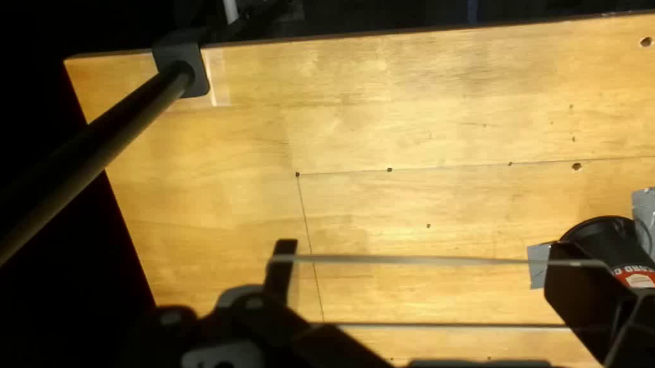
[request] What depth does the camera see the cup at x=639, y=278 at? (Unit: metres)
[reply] Somewhere near 0.46 metres.
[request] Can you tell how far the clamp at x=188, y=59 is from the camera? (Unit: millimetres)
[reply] Maybe 464 millimetres.
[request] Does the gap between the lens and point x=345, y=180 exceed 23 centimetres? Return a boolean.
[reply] True
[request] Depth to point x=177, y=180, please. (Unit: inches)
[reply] Approximately 21 inches.
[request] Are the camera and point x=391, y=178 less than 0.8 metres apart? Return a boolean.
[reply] True
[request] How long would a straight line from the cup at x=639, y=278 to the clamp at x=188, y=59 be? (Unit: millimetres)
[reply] About 495 millimetres.
